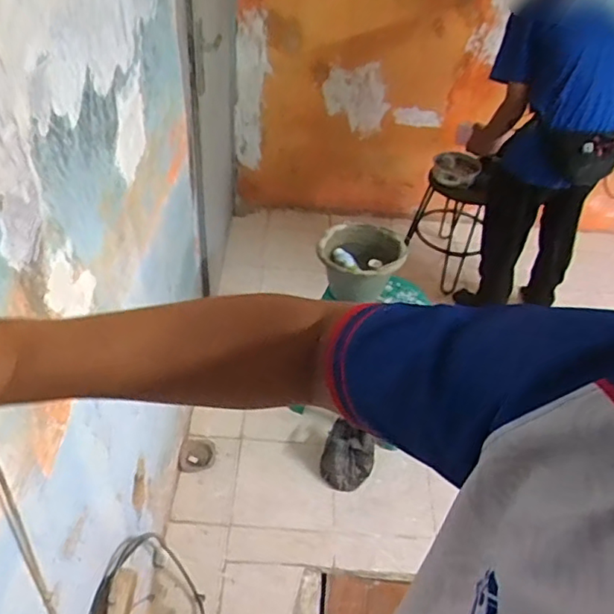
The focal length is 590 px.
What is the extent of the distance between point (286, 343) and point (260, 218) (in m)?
2.432

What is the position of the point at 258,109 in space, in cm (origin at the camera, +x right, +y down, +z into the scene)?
(-22.3, -91.4, 271.5)

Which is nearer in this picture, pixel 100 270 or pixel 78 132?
pixel 78 132

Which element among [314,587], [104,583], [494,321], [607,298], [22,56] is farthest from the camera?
[607,298]

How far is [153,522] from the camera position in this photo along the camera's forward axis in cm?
158.3

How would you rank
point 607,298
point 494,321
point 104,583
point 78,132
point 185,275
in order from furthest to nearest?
point 607,298
point 185,275
point 104,583
point 78,132
point 494,321

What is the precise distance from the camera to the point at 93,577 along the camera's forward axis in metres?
1.062

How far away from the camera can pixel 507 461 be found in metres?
0.287

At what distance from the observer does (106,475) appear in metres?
1.181

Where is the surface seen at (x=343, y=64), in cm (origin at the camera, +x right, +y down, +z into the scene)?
(15.6, -102.3, 246.9)

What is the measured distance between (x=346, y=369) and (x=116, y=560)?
1018 millimetres

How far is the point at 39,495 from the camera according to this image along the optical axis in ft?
2.713

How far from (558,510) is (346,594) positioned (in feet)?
4.882

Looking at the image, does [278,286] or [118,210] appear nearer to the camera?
[118,210]

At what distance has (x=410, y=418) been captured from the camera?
0.377m

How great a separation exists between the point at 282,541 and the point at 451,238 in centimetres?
175.1

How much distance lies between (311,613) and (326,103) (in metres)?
2.016

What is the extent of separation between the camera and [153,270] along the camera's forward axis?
4.623 ft

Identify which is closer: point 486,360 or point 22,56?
point 486,360

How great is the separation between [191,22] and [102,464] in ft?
4.023

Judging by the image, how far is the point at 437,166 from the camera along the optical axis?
2.357 meters

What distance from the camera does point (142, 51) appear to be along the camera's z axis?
3.904ft

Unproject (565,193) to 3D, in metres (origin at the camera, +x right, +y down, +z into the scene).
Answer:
(0.914, -0.401, 2.066)
